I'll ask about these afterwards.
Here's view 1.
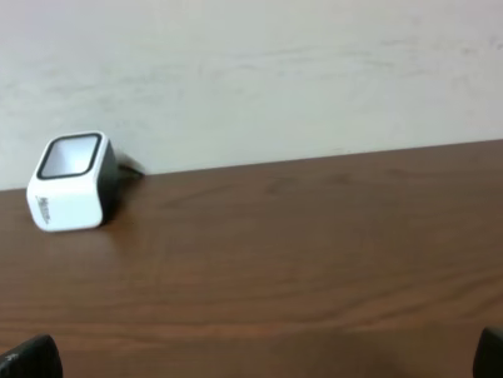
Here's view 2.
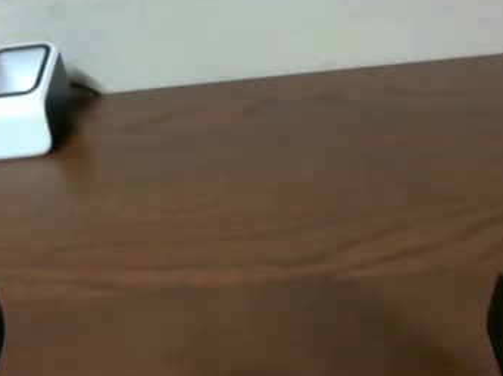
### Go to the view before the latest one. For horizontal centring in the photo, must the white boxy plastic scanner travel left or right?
right

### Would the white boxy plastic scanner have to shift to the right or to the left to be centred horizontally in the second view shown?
right

